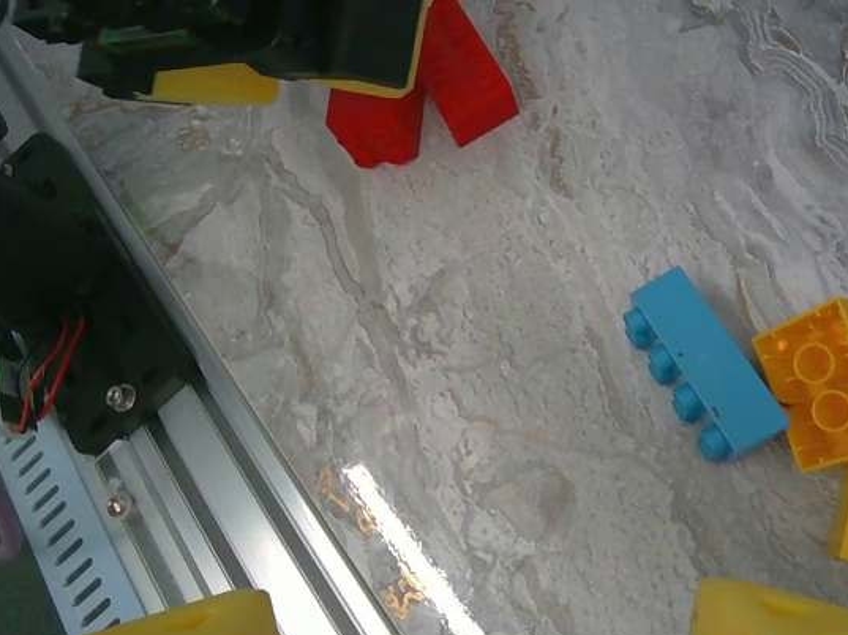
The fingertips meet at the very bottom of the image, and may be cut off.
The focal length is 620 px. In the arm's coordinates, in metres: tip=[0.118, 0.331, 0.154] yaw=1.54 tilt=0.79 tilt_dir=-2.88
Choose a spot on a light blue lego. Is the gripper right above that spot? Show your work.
Light blue lego: pixel (708, 384)
Where the gripper would land: (592, 590)
Offset right in the image ≈ 0.046 m
Offset up in the image ≈ 0.062 m
Image right, in the arm's axes = (cos(yaw), sin(yaw)) = (cos(1.54), sin(1.54)) = (0.031, 1.000)
Image up, in the arm's axes = (-sin(yaw), cos(yaw)) = (-1.000, 0.031)
Move = offset right × image right + offset up × image up = 0.046 × (0.031, 1.000) + 0.062 × (-1.000, 0.031) = (-0.061, 0.048) m
Target = tip + move = (0.118, 0.331) + (-0.061, 0.048) = (0.057, 0.379) m
Distance to move = √((-0.061)² + 0.048²) = 0.078 m
Lined up (within 0.02 m)? 0.078 ≥ 0.02, so no
